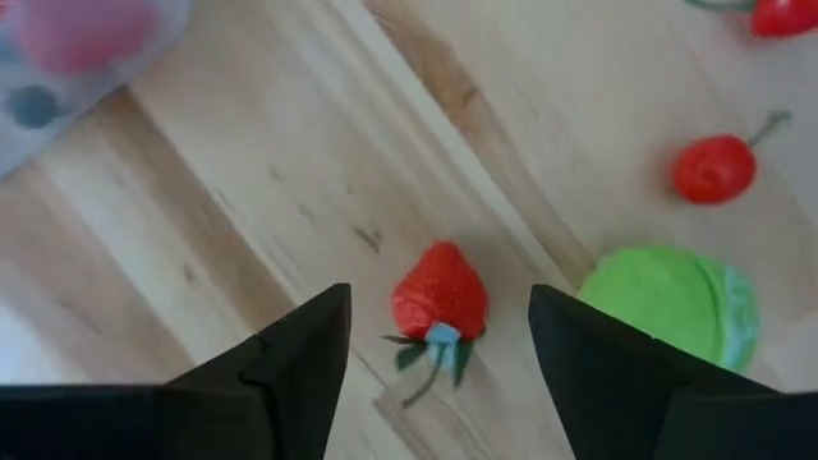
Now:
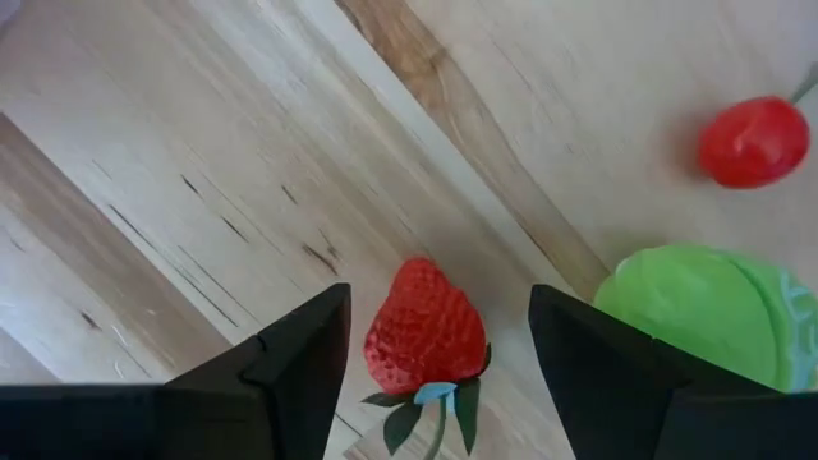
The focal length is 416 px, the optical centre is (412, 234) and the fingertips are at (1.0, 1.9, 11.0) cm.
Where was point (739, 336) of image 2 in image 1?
[689, 313]
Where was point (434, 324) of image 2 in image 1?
[449, 287]
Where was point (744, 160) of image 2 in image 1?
[704, 182]
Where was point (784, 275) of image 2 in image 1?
[728, 270]
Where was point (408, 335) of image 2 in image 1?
[428, 291]
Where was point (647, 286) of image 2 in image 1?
[624, 279]
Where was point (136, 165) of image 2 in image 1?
[239, 161]
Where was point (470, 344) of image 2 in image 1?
[475, 305]
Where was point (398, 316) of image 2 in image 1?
[422, 278]
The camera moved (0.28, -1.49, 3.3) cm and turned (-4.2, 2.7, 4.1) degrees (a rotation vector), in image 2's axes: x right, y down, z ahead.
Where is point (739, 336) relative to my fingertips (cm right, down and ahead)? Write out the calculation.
Match in image 1: (689, 313)
Lens distortion: small
Without the rotation = (689, 313) rotated by (4.2, -2.7, -4.1) degrees = (663, 261)
Parallax in x = 663 - 739 = -76 px
Pixels from centre = 663 - 412 = 251 px
Depth = (focal length · move right - pixels from centre · move ahead) / parallax = (416 · 0.28 - 251 · 3.3) / (-76) = (116.48 - 828.3) / (-76) = -711.82 / (-76) = 9.4 cm
Right of the camera = (x - centre x) · depth / focal length = (739 - 412) · 9.4 / 416 = 7.4 cm
Down from the camera = (y - centre y) · depth / focal length = (336 - 234) · 9.4 / 416 = 2.3 cm
Offset = (right, down, depth) - fingertips = (7.4, 2.3, 9.4) - (1.0, 1.9, 11.0) = (6.4, 0.4, -1.6) cm
If I closed now, would that point be between the fingertips? no
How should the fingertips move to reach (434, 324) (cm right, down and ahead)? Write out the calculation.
Match in image 1: (449, 287)
Lens distortion: small
Without the rotation = (449, 287) rotated by (4.2, -2.7, -4.1) degrees = (432, 254)
Parallax in y = 254 - 324 = -70 px
Pixels from centre = 254 - 234 = 20 px
Depth = (focal length · move down - pixels from centre · move ahead) / parallax = (416 · (-1.49) - 20 · 3.3) / (-70) = (-619.84 - 66) / (-70) = -685.84 / (-70) = 9.8 cm
Right of the camera = (x - centre x) · depth / focal length = (434 - 412) · 9.8 / 416 = 0.5 cm
Down from the camera = (y - centre y) · depth / focal length = (324 - 234) · 9.8 / 416 = 2.1 cm
Offset = (right, down, depth) - fingertips = (0.5, 2.1, 9.8) - (1.0, 1.9, 11.0) = (-0.5, 0.2, -1.2) cm
If I closed now, would that point be between the fingertips? yes
